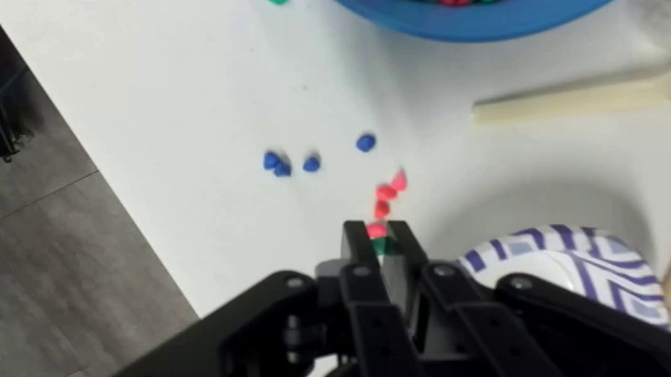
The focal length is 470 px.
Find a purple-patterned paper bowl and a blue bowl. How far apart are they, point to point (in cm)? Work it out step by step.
Purple-patterned paper bowl: at (611, 272), depth ≈ 23.1 cm
Blue bowl: at (470, 30), depth ≈ 15.1 cm
Offset in the image plane ≈ 13.4 cm
Depth offset = 23.1 - 15.1 = 8.0 cm
Distance = √(offset in the image plane² + depth offset²) = √(13.4² + 8.0²) = 15.6 cm
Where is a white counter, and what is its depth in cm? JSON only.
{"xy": [186, 120], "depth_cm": 21.7}
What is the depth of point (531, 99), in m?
0.22
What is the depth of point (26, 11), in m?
0.19
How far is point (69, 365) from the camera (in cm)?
133.7
